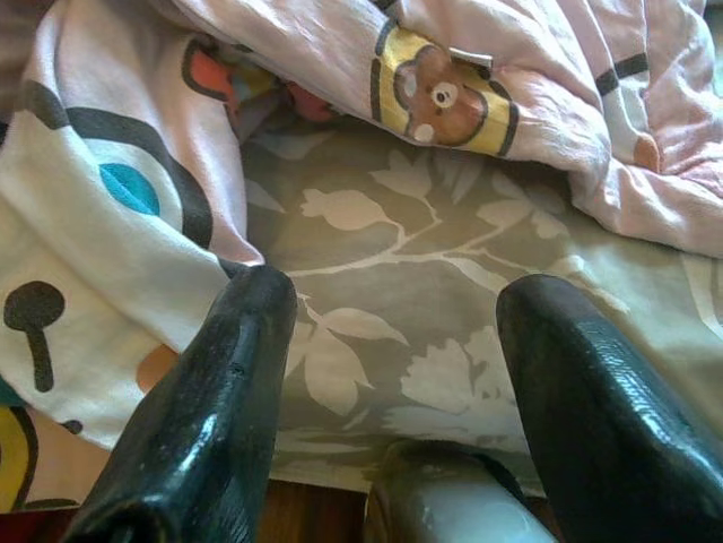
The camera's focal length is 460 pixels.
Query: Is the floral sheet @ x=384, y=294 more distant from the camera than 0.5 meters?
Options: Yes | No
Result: No
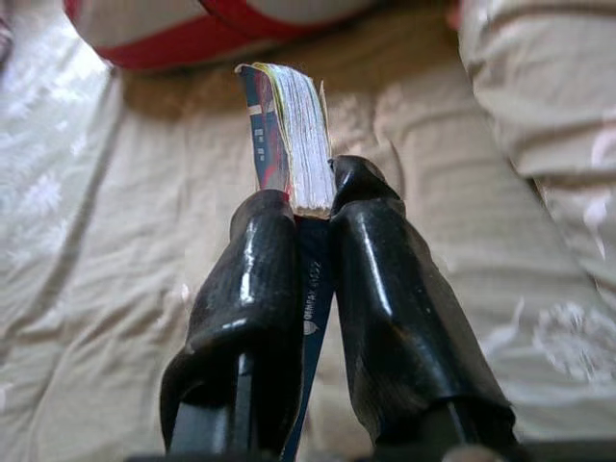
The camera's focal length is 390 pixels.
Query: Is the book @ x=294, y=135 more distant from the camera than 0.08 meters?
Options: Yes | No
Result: Yes
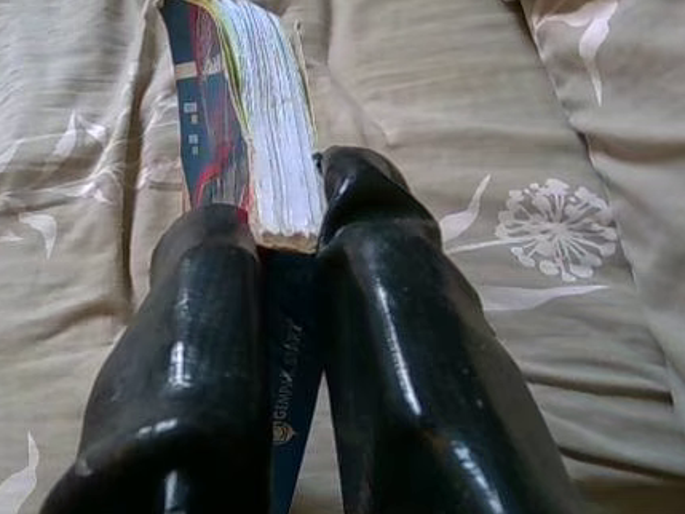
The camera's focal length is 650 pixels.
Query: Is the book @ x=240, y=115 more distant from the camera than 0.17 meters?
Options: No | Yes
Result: No
